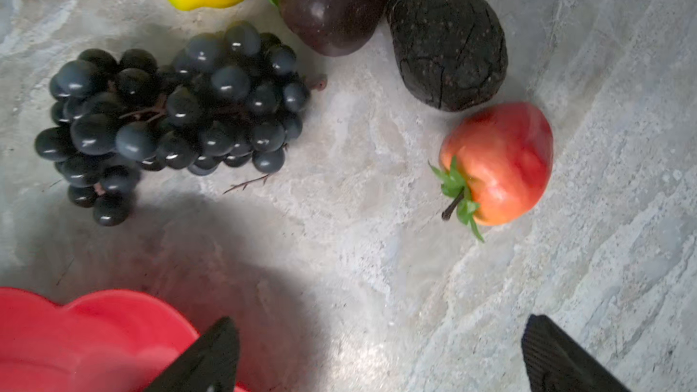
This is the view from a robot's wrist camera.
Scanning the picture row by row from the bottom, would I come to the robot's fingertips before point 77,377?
no

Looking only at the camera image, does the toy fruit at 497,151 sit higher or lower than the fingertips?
higher

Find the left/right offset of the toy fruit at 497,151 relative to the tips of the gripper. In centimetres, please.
right: 6.1 cm

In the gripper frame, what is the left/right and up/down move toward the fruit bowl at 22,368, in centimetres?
left: 22.7 cm / down: 12.1 cm

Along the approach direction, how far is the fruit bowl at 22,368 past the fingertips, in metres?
0.063 m

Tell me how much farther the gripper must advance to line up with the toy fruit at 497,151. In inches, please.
3.4 in

